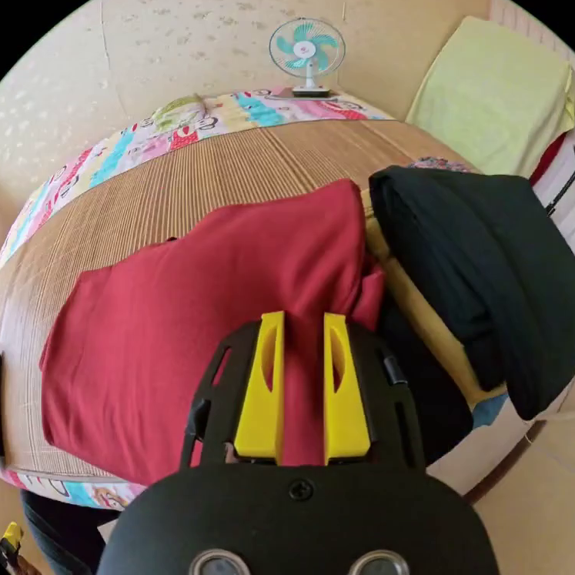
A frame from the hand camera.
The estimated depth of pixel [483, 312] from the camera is 0.153 metres.
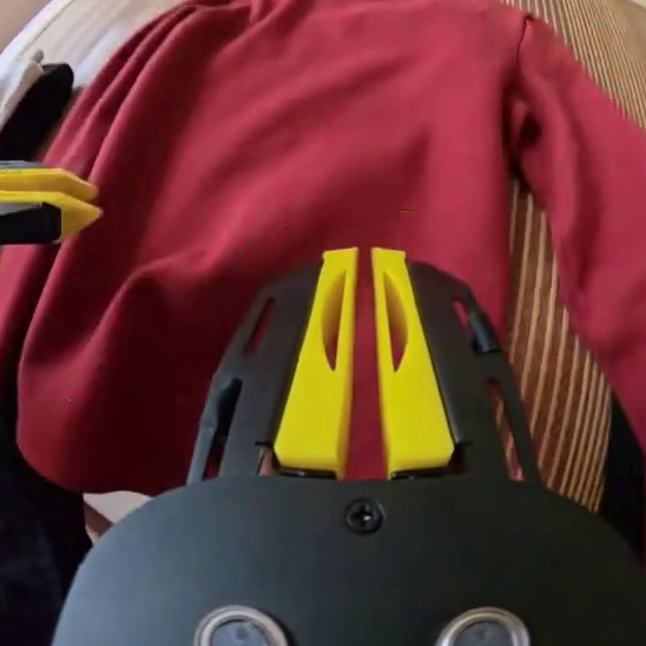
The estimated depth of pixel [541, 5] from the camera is 0.262 metres.
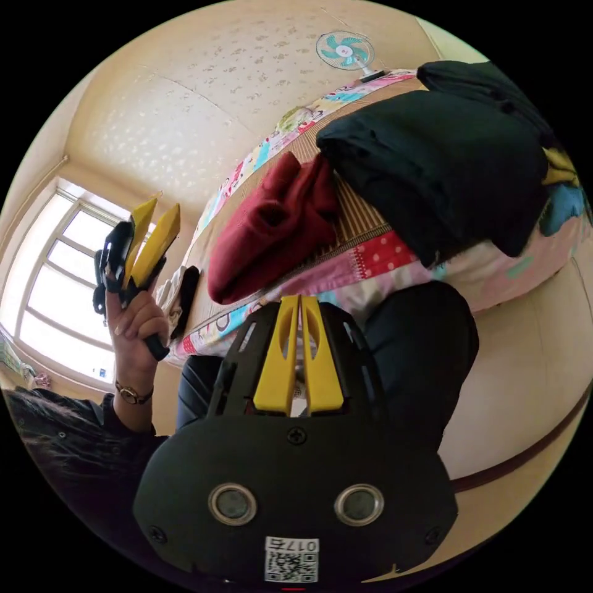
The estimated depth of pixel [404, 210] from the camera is 0.171 metres.
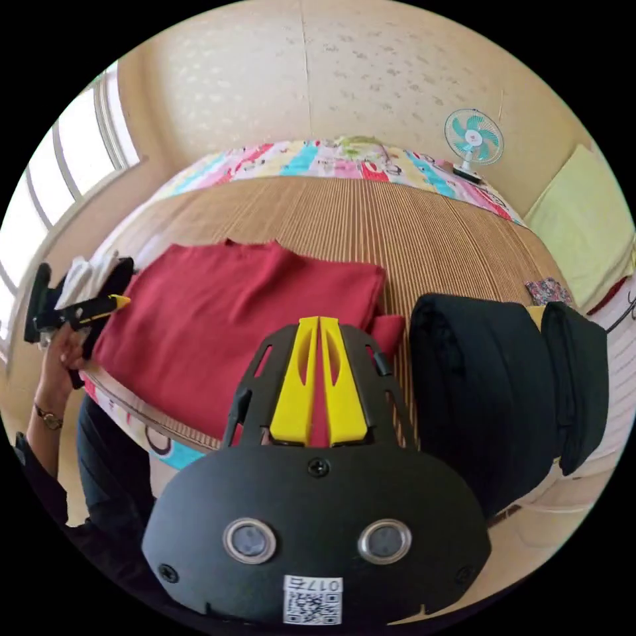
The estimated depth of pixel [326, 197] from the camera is 0.509 metres.
